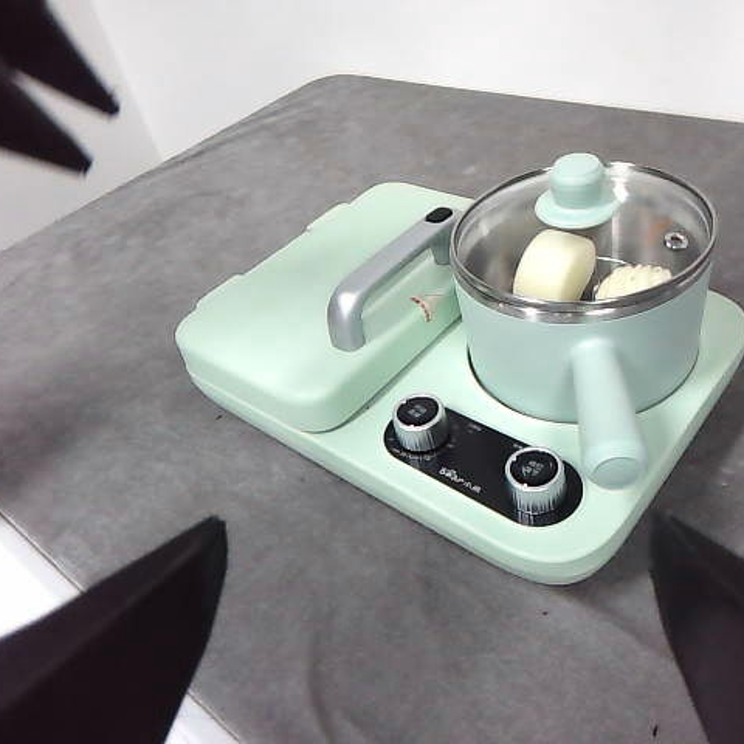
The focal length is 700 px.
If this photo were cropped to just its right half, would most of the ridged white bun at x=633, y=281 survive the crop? Yes.
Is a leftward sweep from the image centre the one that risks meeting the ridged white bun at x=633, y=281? No.
